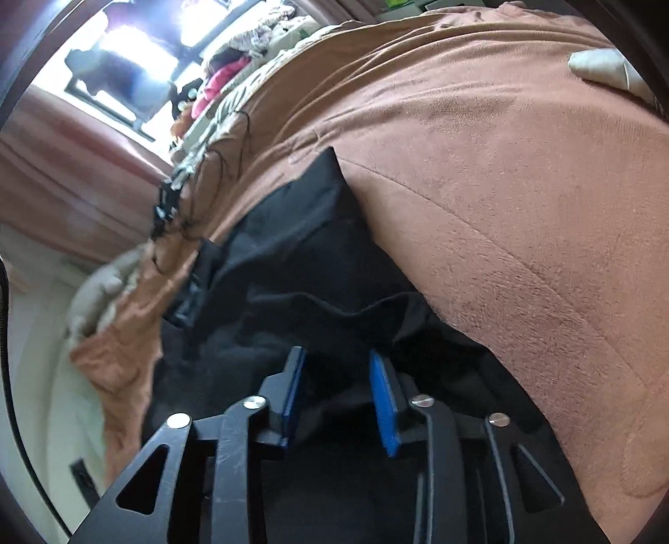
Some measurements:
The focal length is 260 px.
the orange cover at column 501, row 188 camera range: 10.6 centimeters
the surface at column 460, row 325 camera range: 10.1 centimeters
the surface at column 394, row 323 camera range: 10.5 centimeters
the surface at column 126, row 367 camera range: 52.5 centimeters
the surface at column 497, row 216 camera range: 10.4 centimeters
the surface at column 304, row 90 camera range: 34.6 centimeters
